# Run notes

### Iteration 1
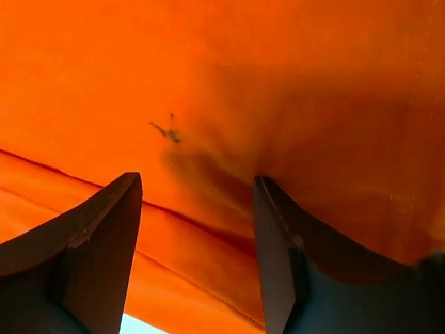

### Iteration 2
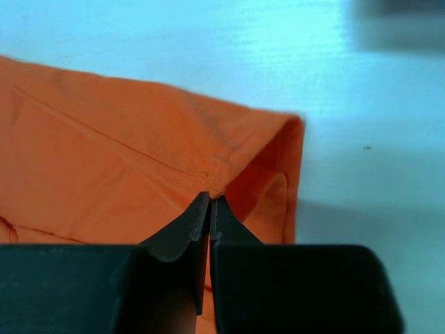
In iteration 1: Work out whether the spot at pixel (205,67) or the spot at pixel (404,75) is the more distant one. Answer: spot at pixel (205,67)
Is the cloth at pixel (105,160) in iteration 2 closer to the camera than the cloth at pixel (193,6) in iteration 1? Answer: no
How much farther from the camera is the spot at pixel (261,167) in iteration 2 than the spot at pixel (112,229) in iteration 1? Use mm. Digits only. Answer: 91
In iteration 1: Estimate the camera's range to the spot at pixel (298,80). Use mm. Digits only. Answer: 118
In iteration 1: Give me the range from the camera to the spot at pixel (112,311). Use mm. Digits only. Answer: 111
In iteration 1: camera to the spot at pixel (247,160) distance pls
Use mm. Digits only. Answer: 144
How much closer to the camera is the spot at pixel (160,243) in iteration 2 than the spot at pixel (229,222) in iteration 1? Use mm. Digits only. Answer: 85
